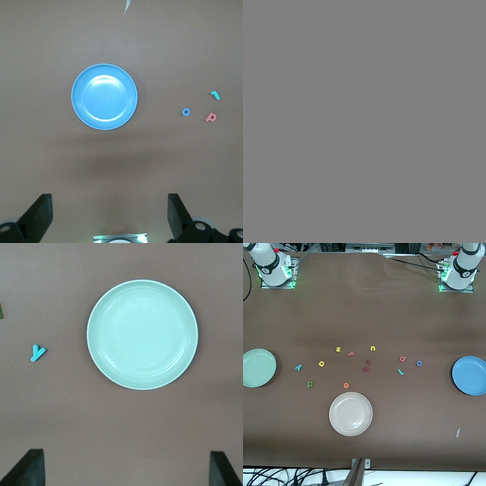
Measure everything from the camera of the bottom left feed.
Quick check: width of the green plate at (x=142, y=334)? 19.9 cm
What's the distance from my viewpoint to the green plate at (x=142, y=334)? 52.4 cm
